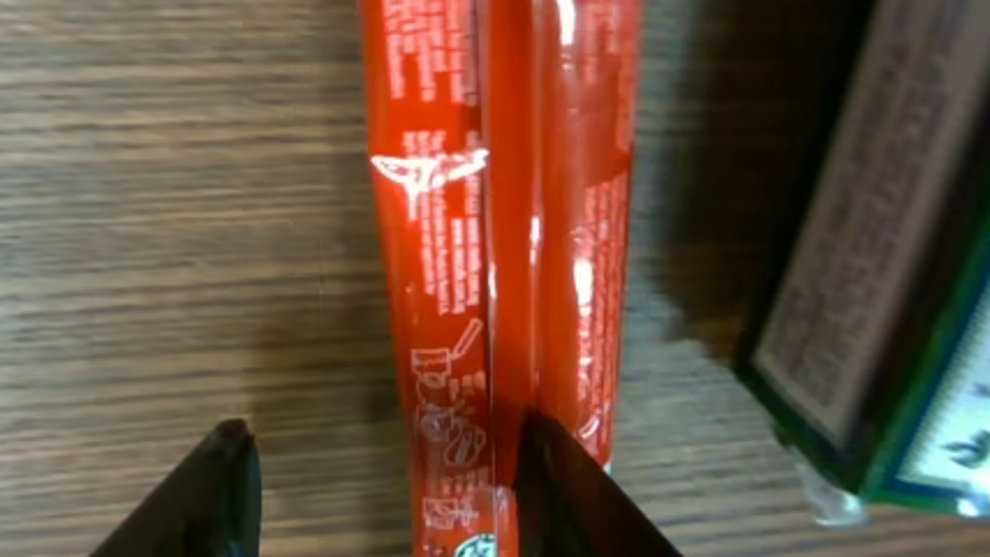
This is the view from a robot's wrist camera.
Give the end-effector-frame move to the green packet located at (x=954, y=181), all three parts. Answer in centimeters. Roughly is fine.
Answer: 6 to the right; 4 up; 0 back
